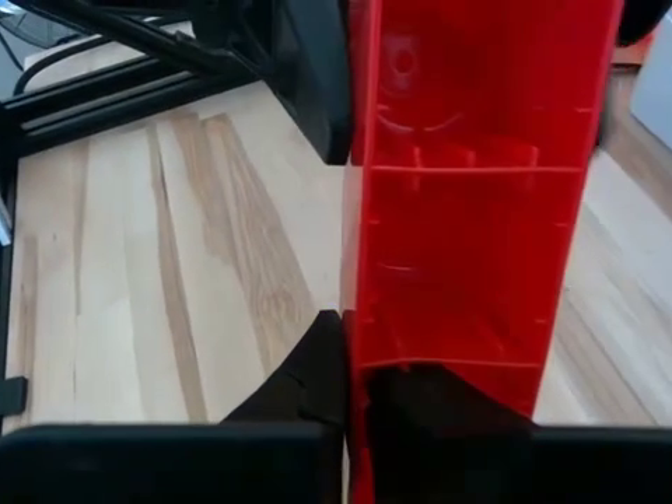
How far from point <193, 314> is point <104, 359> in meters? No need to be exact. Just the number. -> 0.07
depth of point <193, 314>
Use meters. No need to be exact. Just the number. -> 0.33
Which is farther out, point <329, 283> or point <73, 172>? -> point <73, 172>
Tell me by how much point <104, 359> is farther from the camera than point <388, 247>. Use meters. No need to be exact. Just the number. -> 0.24
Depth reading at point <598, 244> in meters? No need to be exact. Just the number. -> 0.33
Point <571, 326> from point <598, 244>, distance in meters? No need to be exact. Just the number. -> 0.07
